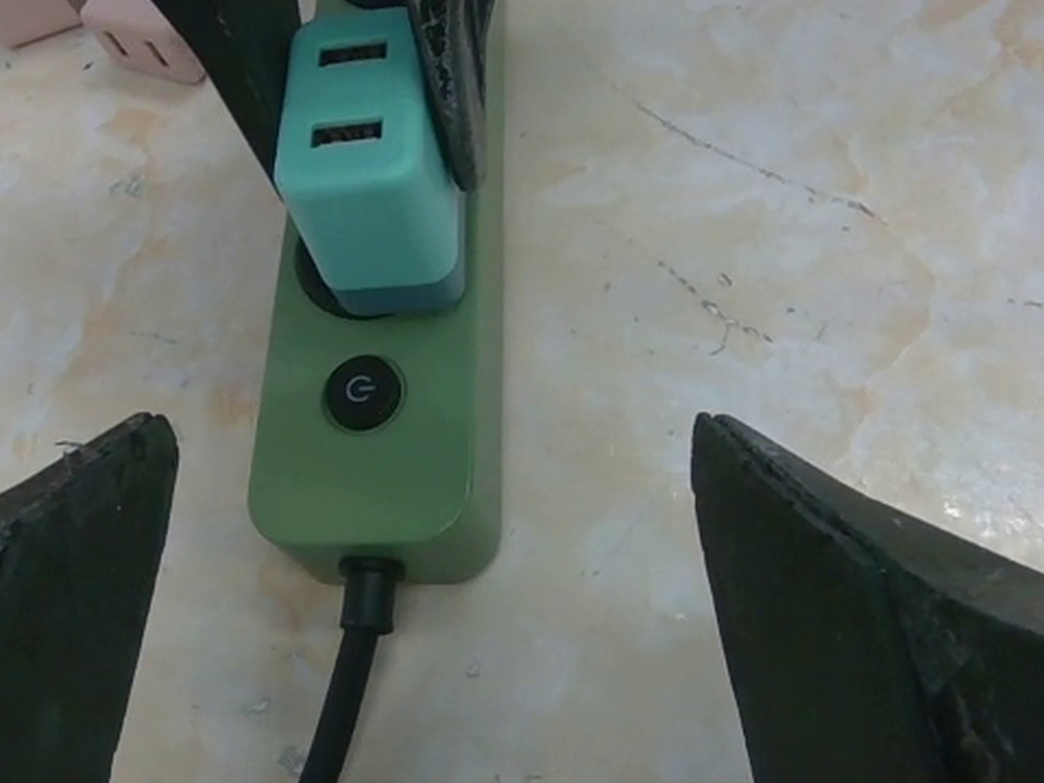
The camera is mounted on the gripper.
the teal USB plug size along longest axis: 5.7 cm.
object width the teal USB plug: 2.8 cm.
the teal USB plug camera range: 15.6 cm.
the green power strip distance to camera: 17.7 cm.
